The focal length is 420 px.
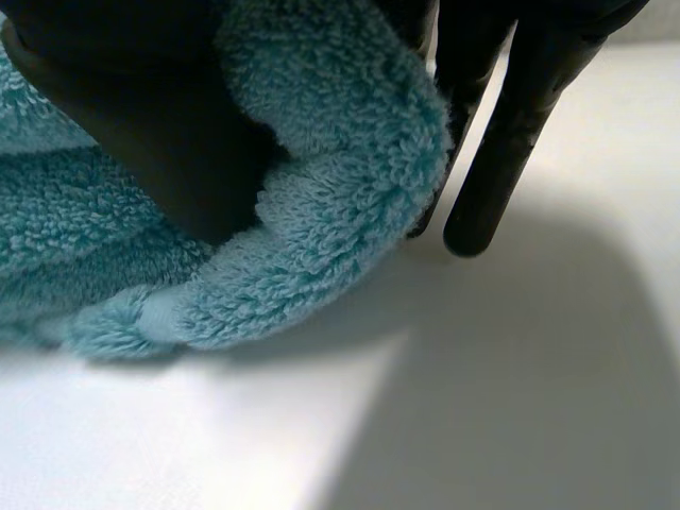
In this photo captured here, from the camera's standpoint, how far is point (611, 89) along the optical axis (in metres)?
0.273

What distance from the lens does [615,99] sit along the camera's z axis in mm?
249

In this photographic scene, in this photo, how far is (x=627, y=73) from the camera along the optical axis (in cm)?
32.0

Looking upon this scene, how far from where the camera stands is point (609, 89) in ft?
0.898
